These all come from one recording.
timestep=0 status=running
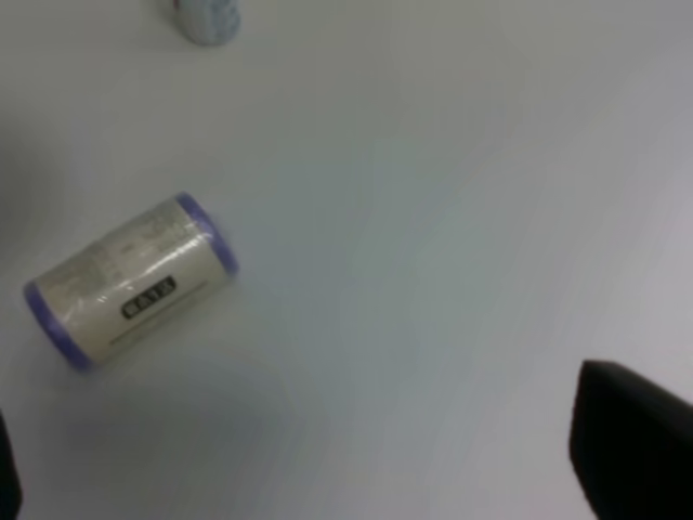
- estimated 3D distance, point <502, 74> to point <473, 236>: 5.6 in
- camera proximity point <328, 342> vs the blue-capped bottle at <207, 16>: point <328, 342>
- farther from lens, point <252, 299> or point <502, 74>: point <502, 74>
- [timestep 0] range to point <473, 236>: 17.2 in
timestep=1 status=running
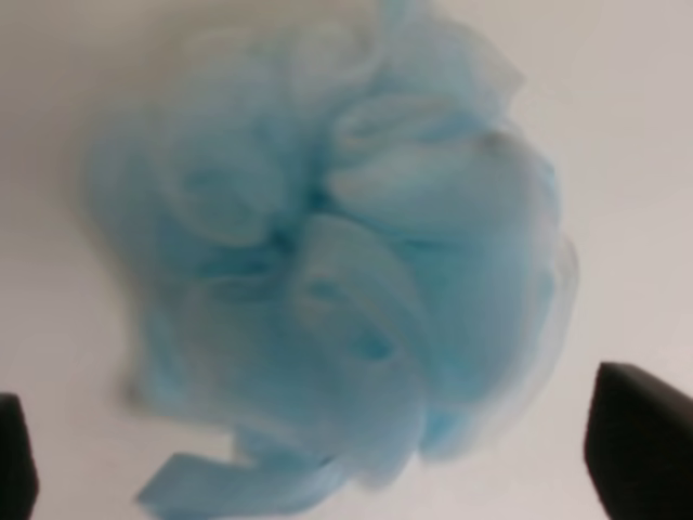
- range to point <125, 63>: 9.5 in
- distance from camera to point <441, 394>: 10.4 in
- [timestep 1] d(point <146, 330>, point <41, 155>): 2.9 in
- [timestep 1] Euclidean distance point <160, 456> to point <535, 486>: 5.8 in
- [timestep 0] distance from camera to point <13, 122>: 20.2 in
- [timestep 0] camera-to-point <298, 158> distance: 18.8 in
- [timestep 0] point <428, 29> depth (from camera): 20.8 in
